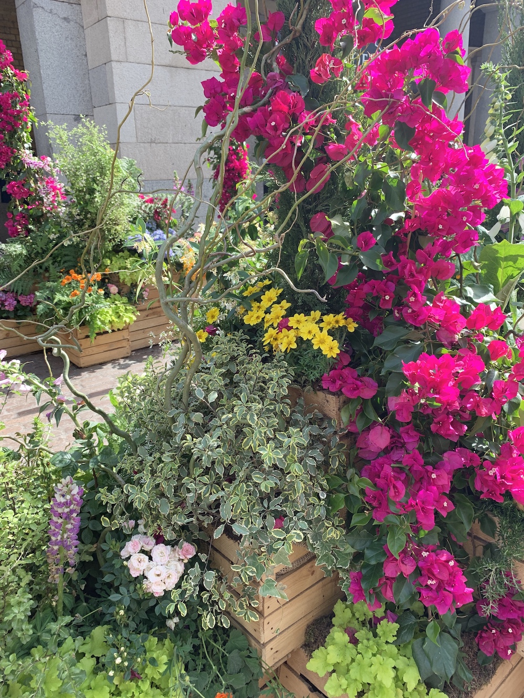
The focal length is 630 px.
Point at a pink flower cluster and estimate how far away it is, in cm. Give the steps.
Pixel: (429, 579)
Opposite edges: (349, 574), (465, 580)
Apparent span = sqrt((465 - 349)^2 + (580 - 574)^2) = 116 px
Real span ≈ 24.8 cm
Distance from the camera = focal length * real span / apparent span = 630 * 24.8 / 116 = 134.7 cm
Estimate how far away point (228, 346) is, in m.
1.646
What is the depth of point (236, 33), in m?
1.470
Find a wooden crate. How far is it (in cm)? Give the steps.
Pixel: (277, 611)
Opposite edges: (224, 535), (305, 628)
Apparent span = sqrt((305 - 224)^2 + (628 - 535)^2) = 123 px
Real span ≈ 30.1 cm
Distance from the camera = focal length * real span / apparent span = 630 * 30.1 / 123 = 154.2 cm
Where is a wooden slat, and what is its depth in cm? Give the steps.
Pixel: (289, 634)
Opposite edges: (259, 651), (342, 597)
Apparent span = sqrt((342 - 259)^2 + (651 - 597)^2) = 99 px
Real span ≈ 24.7 cm
Distance from the camera = focal length * real span / apparent span = 630 * 24.7 / 99 = 157.2 cm
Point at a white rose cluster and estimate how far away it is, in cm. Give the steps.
Pixel: (156, 562)
Opposite edges: (121, 552), (183, 570)
Apparent span = sqrt((183 - 121)^2 + (570 - 552)^2) = 65 px
Real span ≈ 14.7 cm
Distance from the camera = focal length * real span / apparent span = 630 * 14.7 / 65 = 142.5 cm
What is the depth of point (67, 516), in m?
1.451
